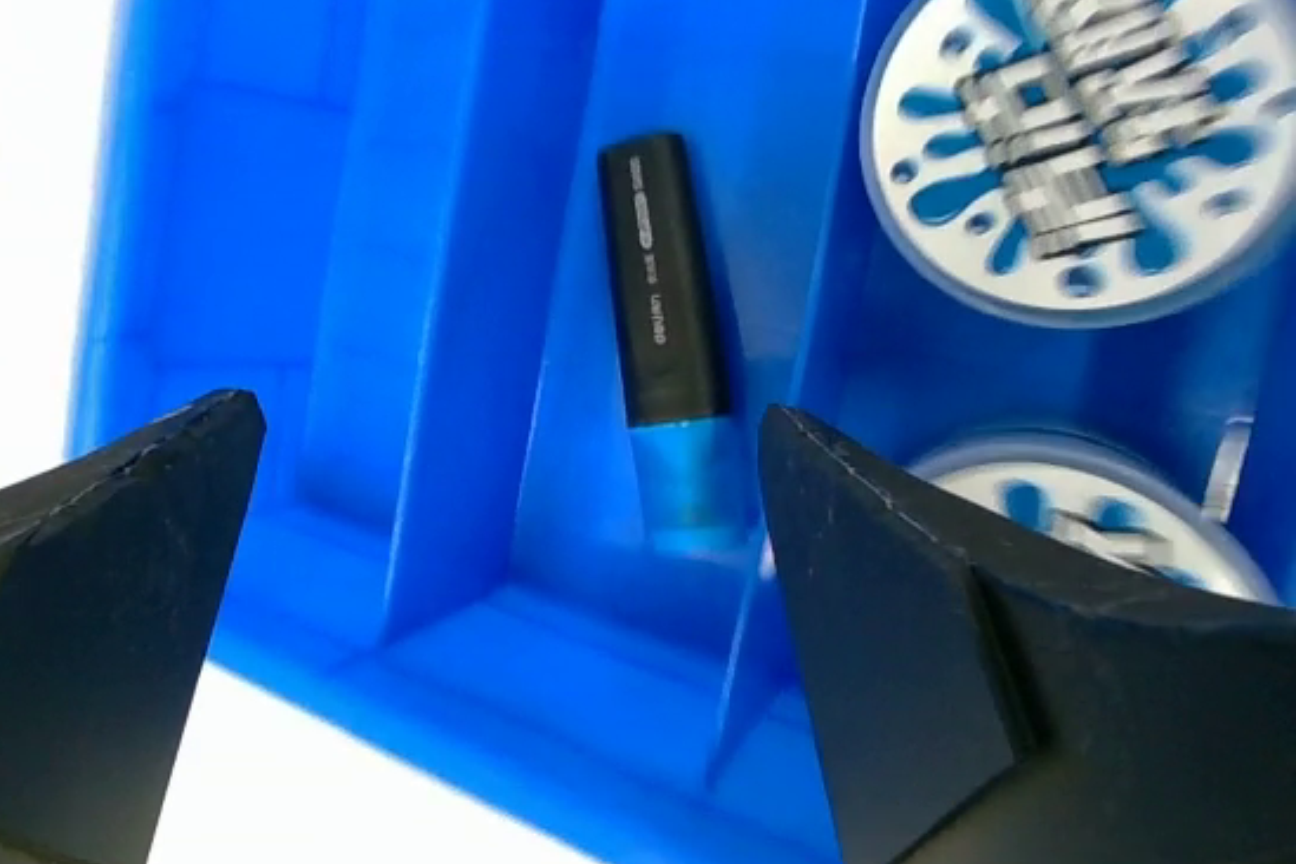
From the image, the width of the blue-ended marker is estimated at 25 millimetres.
Out of the blue tray and the blue-ended marker, the one further from the camera is the blue tray.
The real-world distance between the blue-ended marker at (x=685, y=437) and the blue tray at (x=402, y=8) is approximately 158 millimetres.
